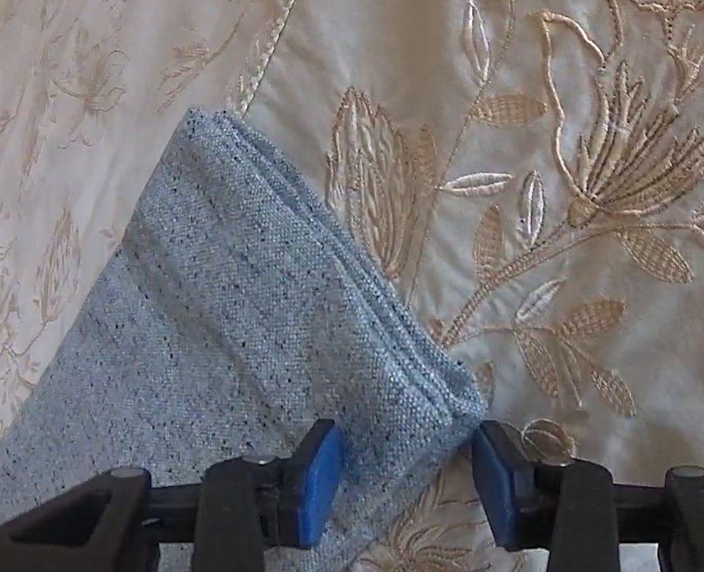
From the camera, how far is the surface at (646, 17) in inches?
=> about 4.4 inches
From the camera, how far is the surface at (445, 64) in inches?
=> about 6.0 inches
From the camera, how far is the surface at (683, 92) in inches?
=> about 4.3 inches
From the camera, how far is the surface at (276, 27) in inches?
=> about 9.1 inches
